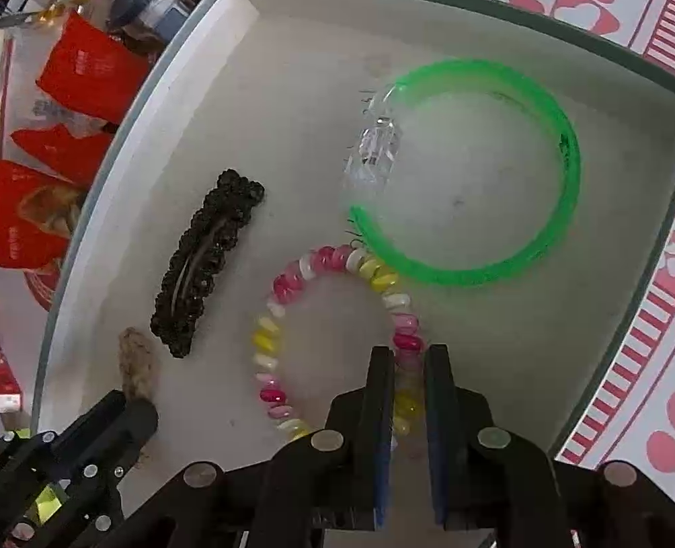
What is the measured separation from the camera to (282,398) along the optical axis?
0.143m

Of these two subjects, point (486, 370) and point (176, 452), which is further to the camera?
point (176, 452)

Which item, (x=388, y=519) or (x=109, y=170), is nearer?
(x=388, y=519)

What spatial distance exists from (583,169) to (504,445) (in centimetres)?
8.7

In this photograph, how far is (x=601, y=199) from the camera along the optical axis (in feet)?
0.345

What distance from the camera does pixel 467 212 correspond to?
0.124m

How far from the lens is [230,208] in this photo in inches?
6.35

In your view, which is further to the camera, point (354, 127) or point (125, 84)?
point (125, 84)

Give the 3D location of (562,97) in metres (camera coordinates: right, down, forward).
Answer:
(0.070, -0.057, 0.109)

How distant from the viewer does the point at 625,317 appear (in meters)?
0.081

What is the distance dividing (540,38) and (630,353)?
10.2 centimetres

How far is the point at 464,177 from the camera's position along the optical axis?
12.5cm

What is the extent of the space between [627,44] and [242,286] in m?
0.178

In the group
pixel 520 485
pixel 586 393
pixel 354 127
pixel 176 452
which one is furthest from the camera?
pixel 176 452

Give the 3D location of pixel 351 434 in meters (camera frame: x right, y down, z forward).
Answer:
(0.002, 0.033, 0.081)

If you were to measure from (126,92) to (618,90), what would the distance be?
0.468m

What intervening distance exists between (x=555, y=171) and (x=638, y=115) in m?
0.033

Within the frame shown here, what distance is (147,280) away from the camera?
187mm

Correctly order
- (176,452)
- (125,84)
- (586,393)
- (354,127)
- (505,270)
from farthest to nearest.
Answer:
(125,84)
(176,452)
(354,127)
(505,270)
(586,393)

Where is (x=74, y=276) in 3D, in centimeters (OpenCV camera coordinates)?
(-13.5, 0.3, 18.0)

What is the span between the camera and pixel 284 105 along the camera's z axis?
0.163 m

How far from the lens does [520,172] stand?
0.385ft

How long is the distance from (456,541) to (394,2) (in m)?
0.188
